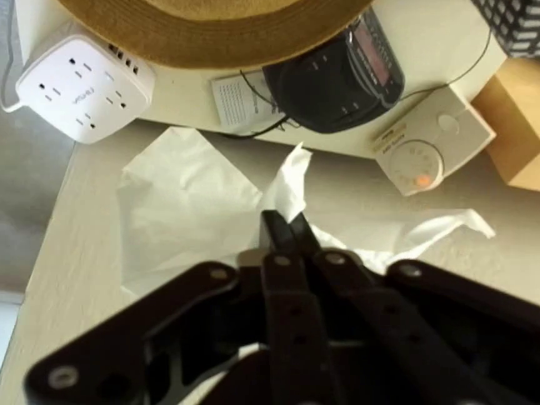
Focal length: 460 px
Can you estimate how wide the power strip actually is? Roughly is fine. 4 inches
What is the direct line distance between the tissue at (188,210) and the power strip at (84,86)? Roughly is fine. 11 inches
Depth estimate for the power strip, please. Roughly is fine. 17 inches
